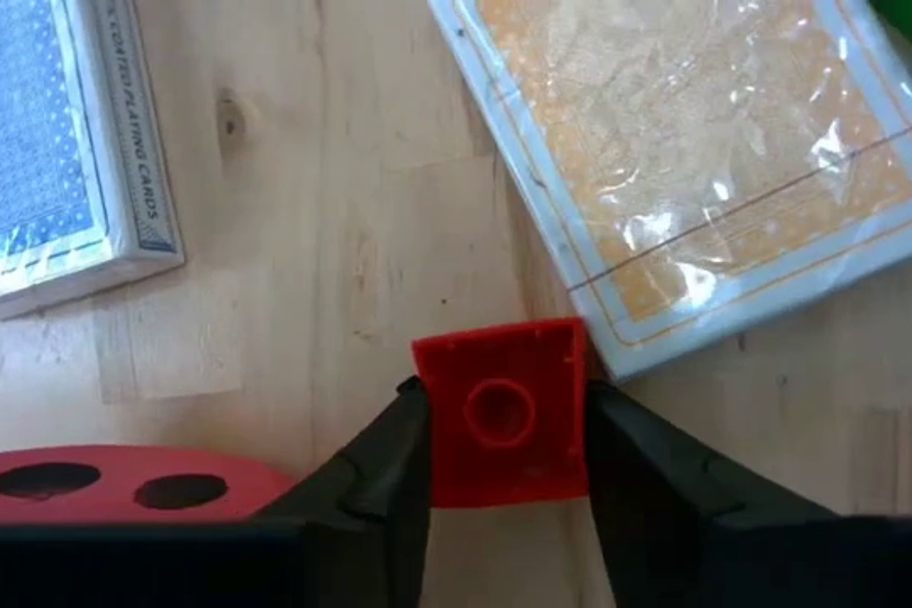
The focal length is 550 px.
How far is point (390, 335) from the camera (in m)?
0.122
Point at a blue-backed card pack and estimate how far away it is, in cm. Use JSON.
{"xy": [24, 144], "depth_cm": 11.9}
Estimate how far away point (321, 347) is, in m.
0.125
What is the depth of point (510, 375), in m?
0.098
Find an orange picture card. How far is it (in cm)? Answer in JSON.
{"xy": [700, 169], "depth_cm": 9.0}
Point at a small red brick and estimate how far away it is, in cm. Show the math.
Location: (499, 414)
Edge pixels: (498, 327), (513, 503)
Apparent span = √((513 − 498)² + (503 − 327)²) = 177 px
Actual span ≈ 3.2 cm
Distance from the camera = focal length × actual span / apparent span = 550 × 3.2 / 177 = 9.9 cm
